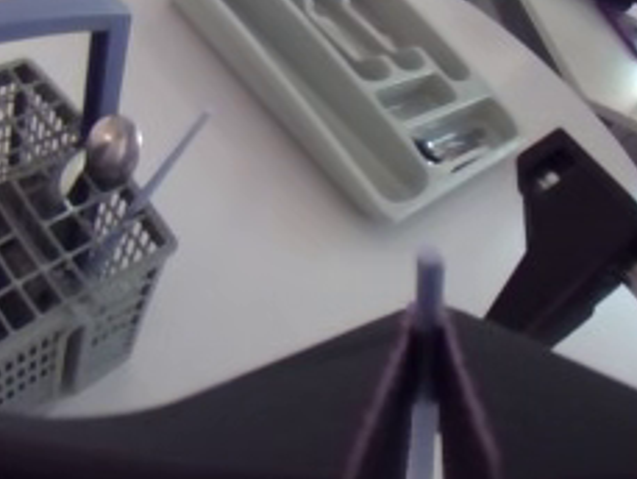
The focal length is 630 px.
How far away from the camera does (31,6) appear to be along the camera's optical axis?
209mm

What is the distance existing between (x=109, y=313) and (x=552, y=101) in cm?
74.7

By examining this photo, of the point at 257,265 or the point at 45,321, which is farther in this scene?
the point at 257,265

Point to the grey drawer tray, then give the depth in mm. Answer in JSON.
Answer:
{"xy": [340, 65], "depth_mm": 582}

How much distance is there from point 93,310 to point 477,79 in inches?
22.10

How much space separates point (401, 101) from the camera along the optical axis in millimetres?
644

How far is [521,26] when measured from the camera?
47.59 inches

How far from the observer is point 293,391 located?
6.6cm

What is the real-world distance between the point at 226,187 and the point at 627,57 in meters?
1.062

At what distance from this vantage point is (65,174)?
0.283m

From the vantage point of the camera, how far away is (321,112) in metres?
0.603

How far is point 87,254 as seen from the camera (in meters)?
0.273

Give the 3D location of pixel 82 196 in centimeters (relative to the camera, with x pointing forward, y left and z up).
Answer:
(29.1, 11.5, 1.8)

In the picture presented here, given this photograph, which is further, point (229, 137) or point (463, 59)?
point (463, 59)

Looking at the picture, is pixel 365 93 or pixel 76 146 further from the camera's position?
pixel 365 93

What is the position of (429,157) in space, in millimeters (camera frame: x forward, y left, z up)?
(613, -110, 81)

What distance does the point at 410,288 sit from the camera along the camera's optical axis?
510mm

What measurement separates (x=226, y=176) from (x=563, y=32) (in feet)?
2.860
